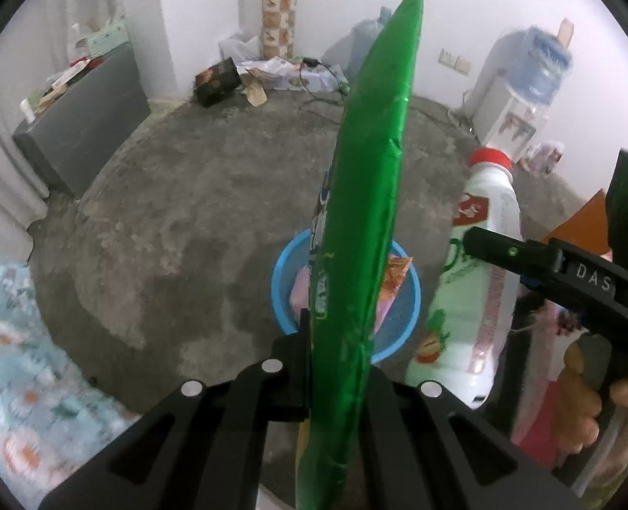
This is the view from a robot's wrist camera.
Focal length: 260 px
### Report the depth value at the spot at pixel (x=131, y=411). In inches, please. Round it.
Close to 17in.

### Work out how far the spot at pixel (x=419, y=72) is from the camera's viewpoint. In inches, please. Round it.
Approximately 40in.

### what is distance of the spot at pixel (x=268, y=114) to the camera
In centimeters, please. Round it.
Depth: 92cm.

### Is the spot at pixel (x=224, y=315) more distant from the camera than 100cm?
no

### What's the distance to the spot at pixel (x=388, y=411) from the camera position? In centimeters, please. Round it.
6cm from the camera.

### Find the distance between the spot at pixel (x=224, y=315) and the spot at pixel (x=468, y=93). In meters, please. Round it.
Somewhere around 1.54m.

